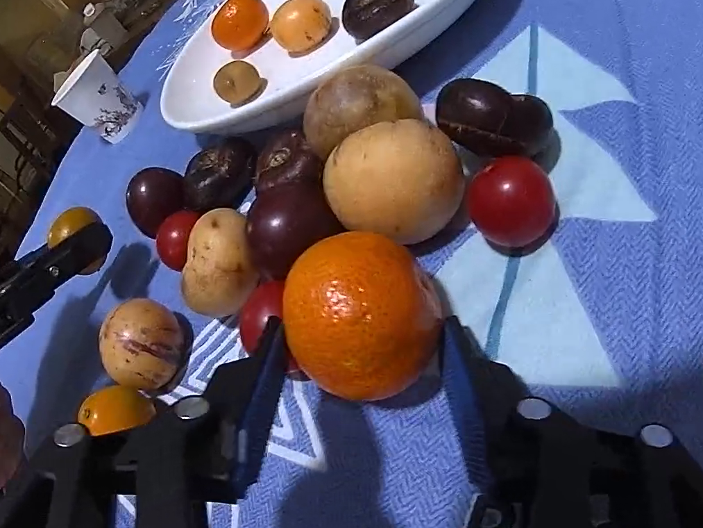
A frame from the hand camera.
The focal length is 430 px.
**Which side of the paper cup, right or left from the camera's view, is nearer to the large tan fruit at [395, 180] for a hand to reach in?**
right

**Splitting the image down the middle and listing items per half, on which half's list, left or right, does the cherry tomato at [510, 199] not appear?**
left

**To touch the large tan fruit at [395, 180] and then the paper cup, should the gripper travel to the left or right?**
left

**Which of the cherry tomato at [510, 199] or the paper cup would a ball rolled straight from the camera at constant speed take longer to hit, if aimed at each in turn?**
the paper cup

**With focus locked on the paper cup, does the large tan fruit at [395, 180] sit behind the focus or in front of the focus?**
in front of the focus

